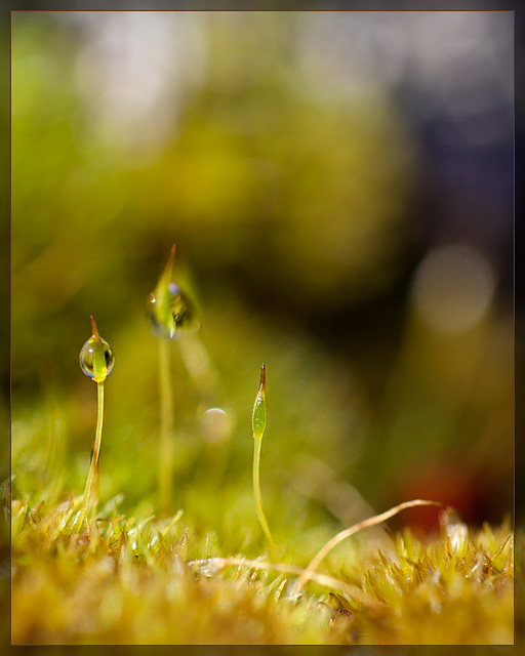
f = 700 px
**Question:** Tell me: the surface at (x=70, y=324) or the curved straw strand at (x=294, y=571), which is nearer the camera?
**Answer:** the curved straw strand at (x=294, y=571)

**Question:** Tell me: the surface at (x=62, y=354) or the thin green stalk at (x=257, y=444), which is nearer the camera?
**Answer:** the thin green stalk at (x=257, y=444)

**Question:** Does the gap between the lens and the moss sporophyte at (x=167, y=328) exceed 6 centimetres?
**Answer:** no

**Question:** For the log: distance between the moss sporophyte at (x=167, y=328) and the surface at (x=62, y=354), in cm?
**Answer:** roughly 1.9 centimetres

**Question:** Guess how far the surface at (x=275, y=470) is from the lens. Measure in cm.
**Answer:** roughly 5.5 centimetres

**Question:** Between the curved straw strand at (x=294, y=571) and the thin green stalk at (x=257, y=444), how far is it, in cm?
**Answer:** roughly 0.6 centimetres

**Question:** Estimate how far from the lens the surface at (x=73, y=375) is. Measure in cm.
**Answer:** roughly 5.5 centimetres

